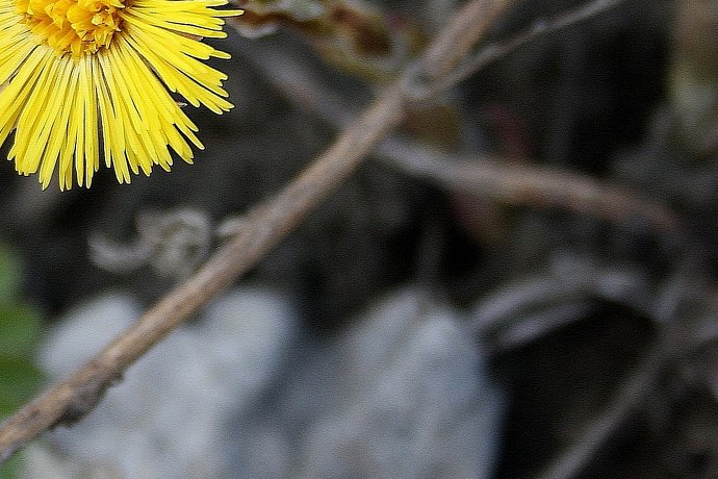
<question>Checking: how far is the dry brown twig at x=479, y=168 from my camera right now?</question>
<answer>approximately 12.4 centimetres</answer>
